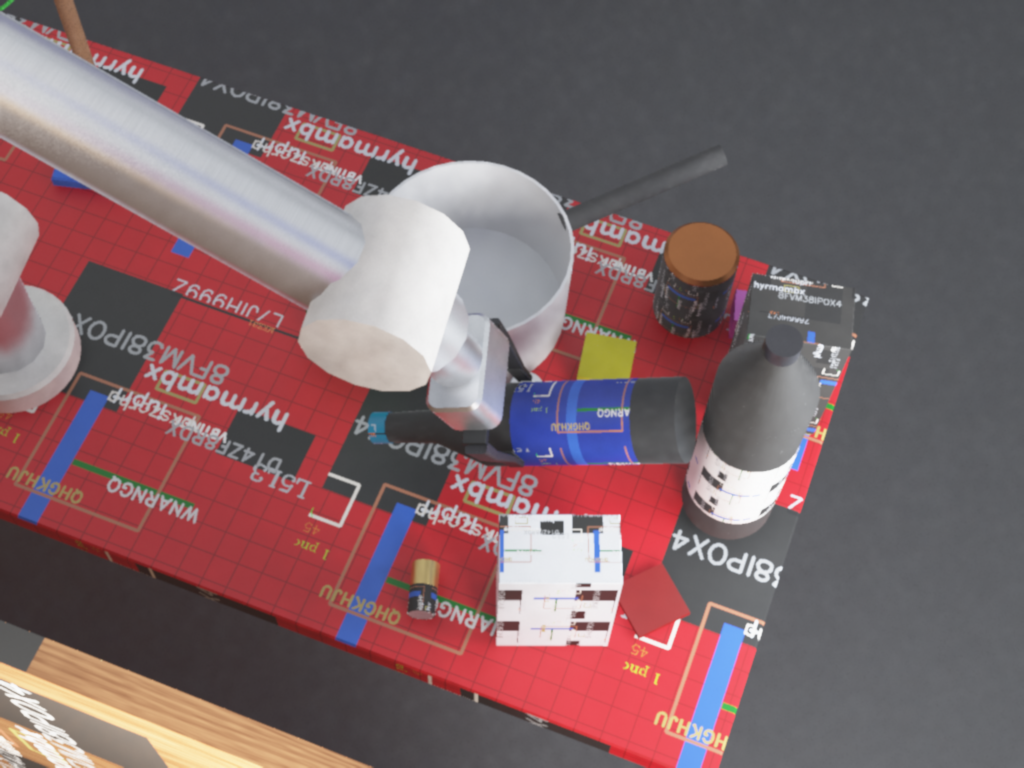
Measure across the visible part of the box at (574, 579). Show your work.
Physical size ≈ 10.3 cm
Edge pixels: (496, 579), (621, 579)
Size in the image = 621 − 496 = 125 px
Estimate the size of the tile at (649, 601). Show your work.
Physical size ≈ 5.4 cm
Edge pixels: (625, 613), (676, 588)
Size in the image = √((676 − 625)² + (613 − 588)²) = 57 px
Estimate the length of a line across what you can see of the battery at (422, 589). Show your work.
Physical size ≈ 5.5 cm
Edge pixels: (420, 618), (426, 559)
Size in the image = √((426 − 420)² + (618 − 559)²) = 59 px
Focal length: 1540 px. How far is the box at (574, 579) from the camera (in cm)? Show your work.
Depth = focal length × physical size / size in the image = 1540 × 10.3 / 125 = 126.9 cm
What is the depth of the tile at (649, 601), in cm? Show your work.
Depth = focal length × physical size / size in the image = 1540 × 5.4 / 57 = 145.9 cm
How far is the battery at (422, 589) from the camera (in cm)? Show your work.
Depth = focal length × physical size / size in the image = 1540 × 5.5 / 59 = 143.6 cm
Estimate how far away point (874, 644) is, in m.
2.052
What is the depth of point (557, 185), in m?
2.383
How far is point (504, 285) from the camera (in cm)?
159.0
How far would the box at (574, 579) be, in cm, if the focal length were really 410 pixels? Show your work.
Depth = focal length × physical size / size in the image = 410 × 10.3 / 125 = 33.8 cm
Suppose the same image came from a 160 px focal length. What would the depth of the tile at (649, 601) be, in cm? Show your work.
Depth = focal length × physical size / size in the image = 160 × 5.4 / 57 = 15.2 cm
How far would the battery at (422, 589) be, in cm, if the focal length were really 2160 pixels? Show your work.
Depth = focal length × physical size / size in the image = 2160 × 5.5 / 59 = 201.4 cm
